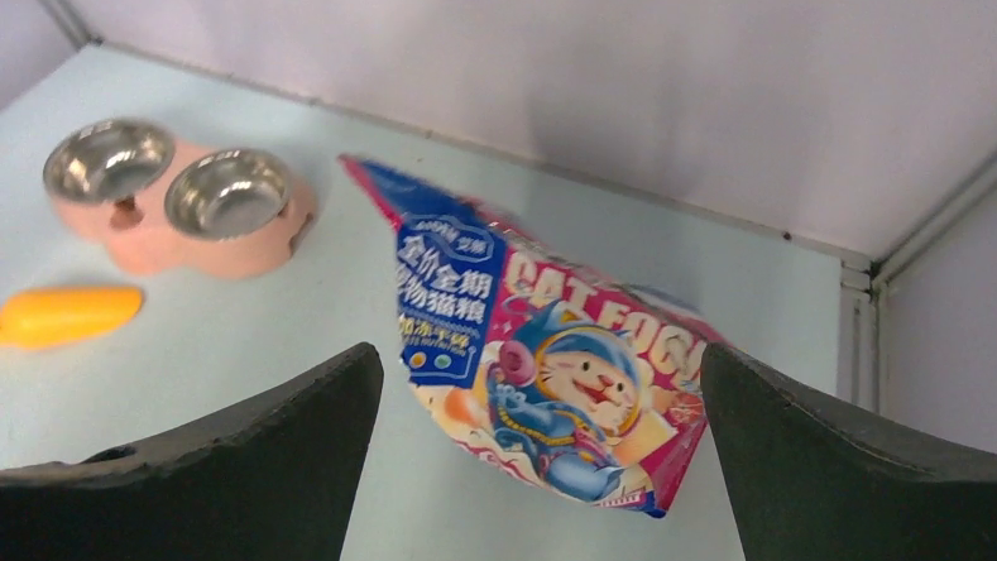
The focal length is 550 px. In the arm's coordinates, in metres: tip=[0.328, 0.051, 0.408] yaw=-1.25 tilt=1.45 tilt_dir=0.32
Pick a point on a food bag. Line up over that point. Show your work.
Food bag: at (552, 355)
Where the gripper would land: (520, 546)
Gap right in the image ≈ 0.017 m
Gap up in the image ≈ 0.093 m
Image right, in the arm's axes = (cos(yaw), sin(yaw)) = (cos(-1.25), sin(-1.25)) = (0.315, -0.949)
Image up, in the arm's axes = (-sin(yaw), cos(yaw)) = (0.949, 0.315)
Move = gap right * image right + gap up * image up = 0.017 * (0.315, -0.949) + 0.093 * (0.949, 0.315) = (0.094, 0.013) m
Goal = tip + move = (0.328, 0.051) + (0.094, 0.013) = (0.422, 0.064) m
Length of the move = sqrt(0.094^2 + 0.013^2) = 0.095 m
Already lined up (within 0.02 m)? 0.095 >= 0.02, so no
